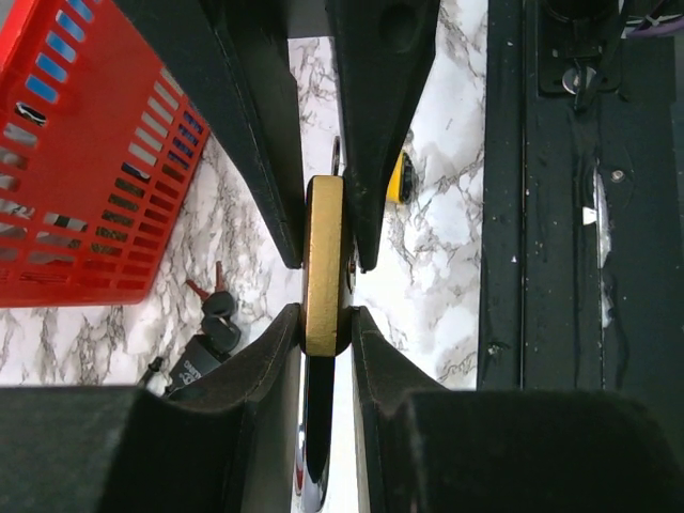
### i need the depth for pixel (98, 42)
Give it in centimeters.
29.4

### Camera-to-pixel (538, 347) range? Give it in centimeters.
35.6

### From the camera, how far is pixel (537, 341)? Give it in centimeters.
35.8

### Pixel (503, 305) is how far from the camera? Give it in centimeters.
37.1

### What's the z-distance of pixel (511, 339) from the camera? Give it in centimeters.
36.4

